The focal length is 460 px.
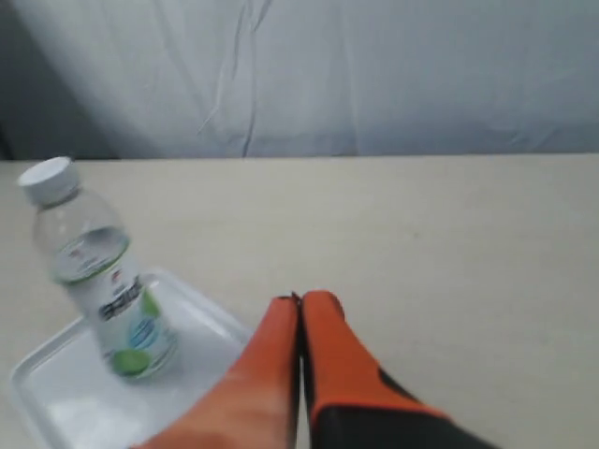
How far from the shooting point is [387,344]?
44.8 cm

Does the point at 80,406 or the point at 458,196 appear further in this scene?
the point at 458,196

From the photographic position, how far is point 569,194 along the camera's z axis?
23.54 inches

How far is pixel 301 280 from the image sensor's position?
0.532 meters

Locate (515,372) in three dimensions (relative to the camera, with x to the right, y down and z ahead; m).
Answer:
(0.190, 0.146, 0.409)

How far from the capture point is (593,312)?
0.449 m

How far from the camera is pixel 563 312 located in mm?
453

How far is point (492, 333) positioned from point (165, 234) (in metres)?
0.424

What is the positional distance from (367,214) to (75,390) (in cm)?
38.7

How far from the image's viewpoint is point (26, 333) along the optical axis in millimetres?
516

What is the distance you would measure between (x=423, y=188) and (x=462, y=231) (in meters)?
0.103

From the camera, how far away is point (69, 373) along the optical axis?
1.545 ft

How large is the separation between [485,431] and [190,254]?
1.252 feet

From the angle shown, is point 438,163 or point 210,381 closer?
point 210,381

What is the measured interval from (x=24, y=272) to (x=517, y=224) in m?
0.622

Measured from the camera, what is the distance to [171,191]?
0.722 meters

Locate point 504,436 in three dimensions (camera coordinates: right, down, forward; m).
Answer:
(0.162, 0.181, 0.367)

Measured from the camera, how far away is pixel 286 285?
0.528 metres

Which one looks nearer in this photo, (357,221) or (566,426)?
(566,426)

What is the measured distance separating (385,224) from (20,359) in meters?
0.439

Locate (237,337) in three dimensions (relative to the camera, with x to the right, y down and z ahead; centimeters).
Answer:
(-6.4, 13.6, 48.1)
